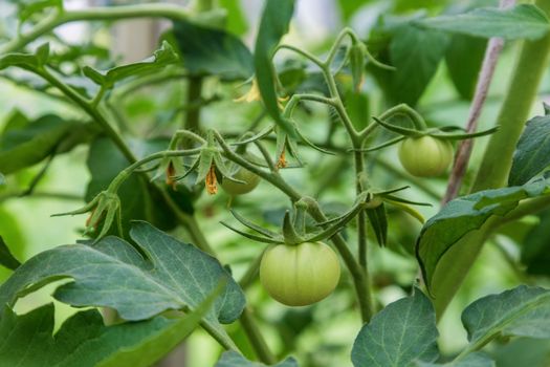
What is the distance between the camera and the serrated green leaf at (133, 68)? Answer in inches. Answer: Somewhere near 18.8 inches.
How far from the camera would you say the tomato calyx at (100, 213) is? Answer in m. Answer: The tomato calyx at (100, 213) sits about 0.447 meters away.
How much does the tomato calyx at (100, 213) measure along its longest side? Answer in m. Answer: Around 0.025 meters, longest side.
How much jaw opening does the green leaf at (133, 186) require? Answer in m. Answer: About 0.048 meters, judging by the image.
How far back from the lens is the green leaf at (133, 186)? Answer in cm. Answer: Around 54.4 centimeters.
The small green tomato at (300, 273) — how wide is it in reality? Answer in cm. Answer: About 2.8 centimeters across.
